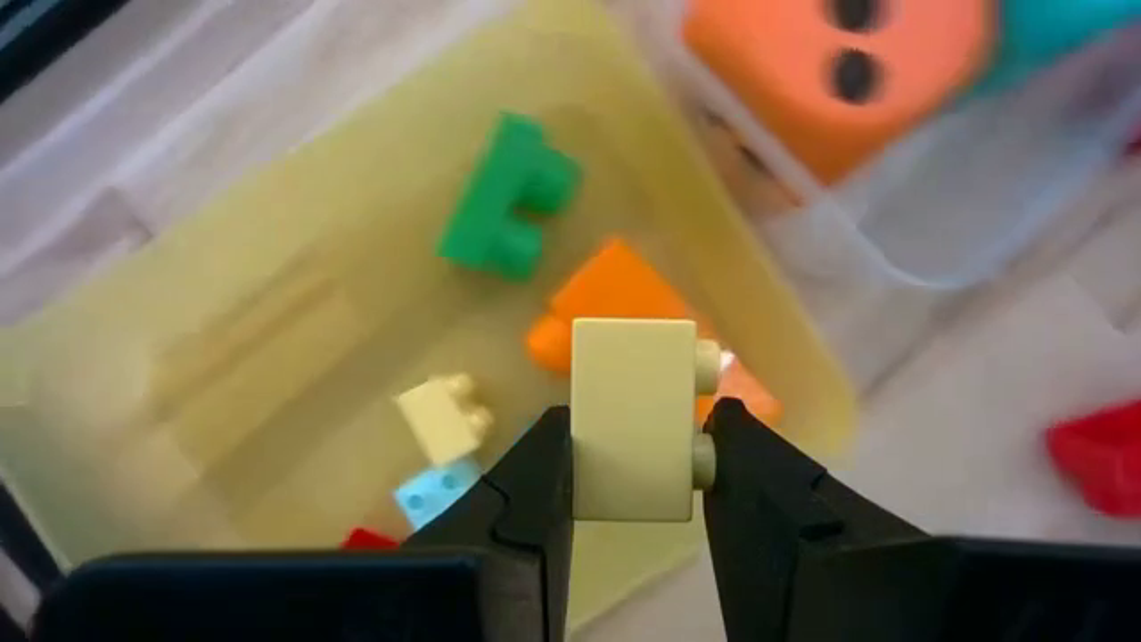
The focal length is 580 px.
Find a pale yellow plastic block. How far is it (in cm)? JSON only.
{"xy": [644, 364], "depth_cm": 9.0}
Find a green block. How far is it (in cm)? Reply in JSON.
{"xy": [525, 179], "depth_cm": 22.6}
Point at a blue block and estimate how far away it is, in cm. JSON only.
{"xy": [437, 487], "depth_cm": 23.3}
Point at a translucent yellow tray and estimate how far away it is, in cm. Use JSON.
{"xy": [204, 430], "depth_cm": 25.6}
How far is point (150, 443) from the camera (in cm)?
25.6
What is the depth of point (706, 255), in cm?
25.8
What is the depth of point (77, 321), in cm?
25.6
